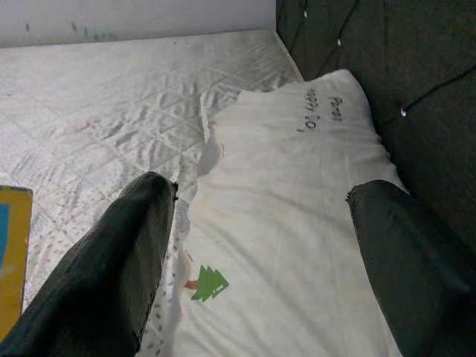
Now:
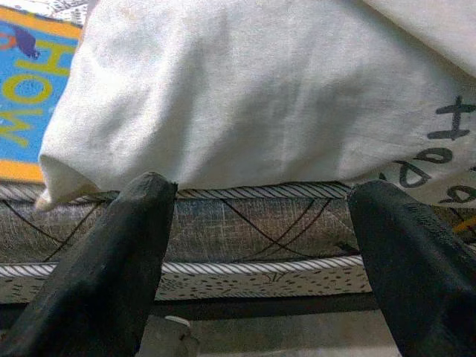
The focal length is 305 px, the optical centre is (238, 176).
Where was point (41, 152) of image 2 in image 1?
out of view
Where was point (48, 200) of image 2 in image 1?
out of view
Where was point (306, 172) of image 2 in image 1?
out of view
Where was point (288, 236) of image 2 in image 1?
out of view
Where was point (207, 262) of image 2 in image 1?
out of view
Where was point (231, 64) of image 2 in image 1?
out of view
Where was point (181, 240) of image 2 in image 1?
out of view
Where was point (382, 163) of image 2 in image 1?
out of view
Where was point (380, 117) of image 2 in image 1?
out of view
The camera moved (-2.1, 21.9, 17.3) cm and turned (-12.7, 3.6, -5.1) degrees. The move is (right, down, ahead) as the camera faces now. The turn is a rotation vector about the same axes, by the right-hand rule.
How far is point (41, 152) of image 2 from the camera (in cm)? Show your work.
Same point in image 1: out of view, so can't triangulate
Depth by eye ~ 15.5 cm
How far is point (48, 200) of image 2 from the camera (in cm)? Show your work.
Same point in image 1: out of view, so can't triangulate
Depth by eye ~ 16.5 cm
